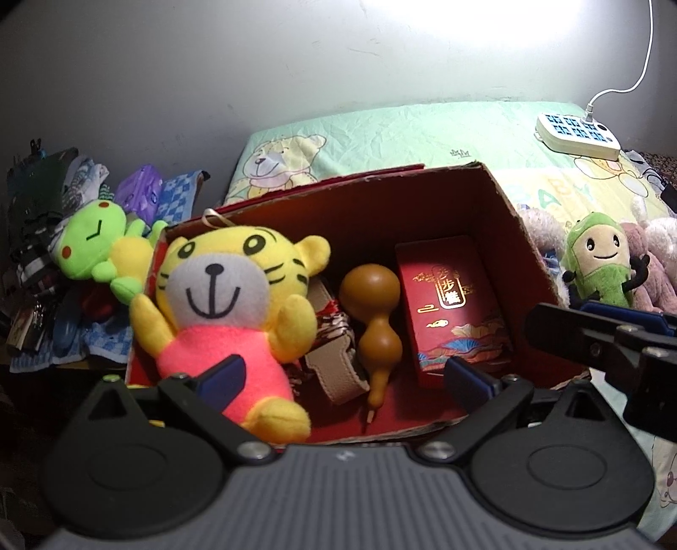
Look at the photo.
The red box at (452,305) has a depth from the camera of 258 millimeters.
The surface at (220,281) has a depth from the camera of 198 millimeters.
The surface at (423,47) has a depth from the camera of 459 millimeters.
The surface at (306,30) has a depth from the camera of 425 millimeters.
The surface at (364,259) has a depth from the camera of 315 millimeters.
